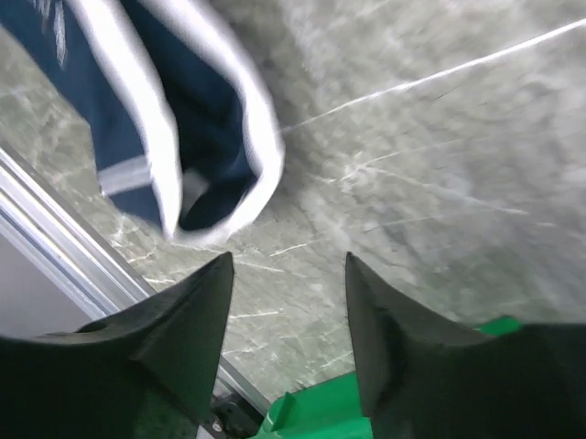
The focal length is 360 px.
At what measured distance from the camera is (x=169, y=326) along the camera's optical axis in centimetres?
8.0

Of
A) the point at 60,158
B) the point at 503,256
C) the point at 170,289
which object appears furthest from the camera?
the point at 60,158

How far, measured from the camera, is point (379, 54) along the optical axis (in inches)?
7.11

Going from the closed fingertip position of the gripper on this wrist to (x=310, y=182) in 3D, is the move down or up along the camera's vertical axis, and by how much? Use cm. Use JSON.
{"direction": "up", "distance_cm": 4.0}

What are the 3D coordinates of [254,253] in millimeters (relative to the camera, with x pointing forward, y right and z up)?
(261, -33, -26)

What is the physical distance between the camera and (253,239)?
25.5 centimetres

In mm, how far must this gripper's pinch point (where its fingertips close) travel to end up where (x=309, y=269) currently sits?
105

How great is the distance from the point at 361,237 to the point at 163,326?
16.6 centimetres

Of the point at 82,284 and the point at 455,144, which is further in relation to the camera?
the point at 82,284

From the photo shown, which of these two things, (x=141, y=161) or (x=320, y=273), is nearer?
(x=141, y=161)

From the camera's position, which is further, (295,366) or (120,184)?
(295,366)

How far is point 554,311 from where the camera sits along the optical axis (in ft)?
0.688

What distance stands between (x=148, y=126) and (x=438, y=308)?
0.201 m

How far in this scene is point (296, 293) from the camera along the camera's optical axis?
0.869 ft

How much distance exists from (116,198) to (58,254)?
0.189 m

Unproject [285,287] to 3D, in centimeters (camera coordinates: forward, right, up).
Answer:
(26.6, -1.1, -5.2)

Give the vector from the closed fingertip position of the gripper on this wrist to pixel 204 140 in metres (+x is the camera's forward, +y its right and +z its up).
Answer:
(0.038, -0.044, 0.059)

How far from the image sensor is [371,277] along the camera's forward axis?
11.4cm

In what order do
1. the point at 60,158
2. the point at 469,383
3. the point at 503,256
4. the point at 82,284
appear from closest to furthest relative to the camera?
1. the point at 469,383
2. the point at 503,256
3. the point at 60,158
4. the point at 82,284

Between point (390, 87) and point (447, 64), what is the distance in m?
0.028

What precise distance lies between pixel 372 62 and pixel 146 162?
12.5 cm

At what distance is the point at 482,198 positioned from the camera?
195 millimetres

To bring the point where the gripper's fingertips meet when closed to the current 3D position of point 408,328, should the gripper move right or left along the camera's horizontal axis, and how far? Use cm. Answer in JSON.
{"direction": "right", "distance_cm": 2.8}

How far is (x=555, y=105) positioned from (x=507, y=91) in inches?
0.87

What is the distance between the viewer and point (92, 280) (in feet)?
1.099

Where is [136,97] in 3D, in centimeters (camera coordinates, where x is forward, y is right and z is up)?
(16.2, -7.4, 5.5)

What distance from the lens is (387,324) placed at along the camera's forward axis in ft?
0.259
